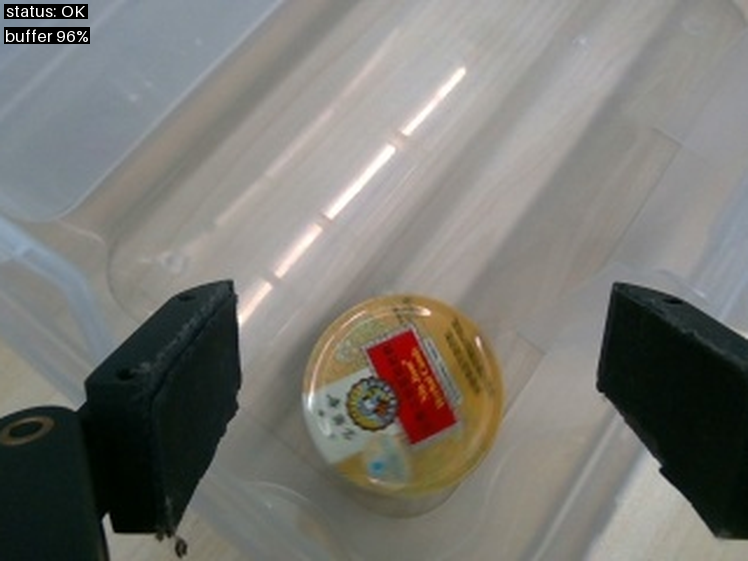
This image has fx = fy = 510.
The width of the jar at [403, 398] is 69 millimetres.
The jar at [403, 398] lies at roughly 177 millimetres from the camera.
